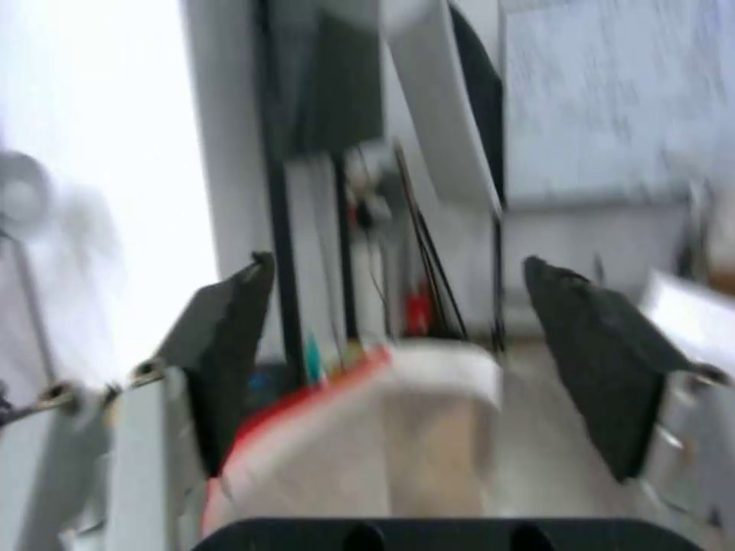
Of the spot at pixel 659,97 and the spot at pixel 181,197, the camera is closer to the spot at pixel 181,197.
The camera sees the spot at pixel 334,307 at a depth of 1.4 meters.
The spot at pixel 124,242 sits 0.9 meters from the camera.
